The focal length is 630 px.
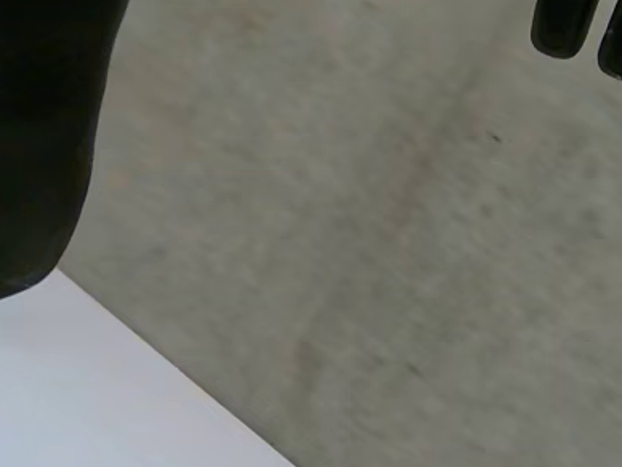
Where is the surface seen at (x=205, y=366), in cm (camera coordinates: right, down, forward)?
(-12.3, 15.8, 77.6)

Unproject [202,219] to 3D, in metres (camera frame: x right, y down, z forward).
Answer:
(-0.130, -0.018, 0.790)

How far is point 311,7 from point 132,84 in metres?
0.262

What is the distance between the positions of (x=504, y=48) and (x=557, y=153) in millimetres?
128

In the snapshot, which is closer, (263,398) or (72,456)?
(72,456)

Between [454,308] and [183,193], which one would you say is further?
[183,193]

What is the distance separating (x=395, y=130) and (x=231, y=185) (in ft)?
0.694

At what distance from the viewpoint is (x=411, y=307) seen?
68.3 cm

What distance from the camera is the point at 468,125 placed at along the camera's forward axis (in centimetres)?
66.9

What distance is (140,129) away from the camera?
83.5cm

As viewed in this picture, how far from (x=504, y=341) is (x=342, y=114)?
0.309m

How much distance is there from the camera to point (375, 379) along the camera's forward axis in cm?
69.3

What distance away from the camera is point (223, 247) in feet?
2.548

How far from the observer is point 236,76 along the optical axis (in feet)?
2.573

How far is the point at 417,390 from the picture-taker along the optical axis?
67.4 centimetres

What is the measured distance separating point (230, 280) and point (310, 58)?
0.917ft

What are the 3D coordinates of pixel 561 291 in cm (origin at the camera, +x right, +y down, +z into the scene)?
(25.5, 5.9, 62.2)

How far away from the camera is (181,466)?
2.058ft

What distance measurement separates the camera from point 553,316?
624 millimetres

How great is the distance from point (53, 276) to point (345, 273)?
38.6 cm

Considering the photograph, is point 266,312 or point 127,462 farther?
point 266,312
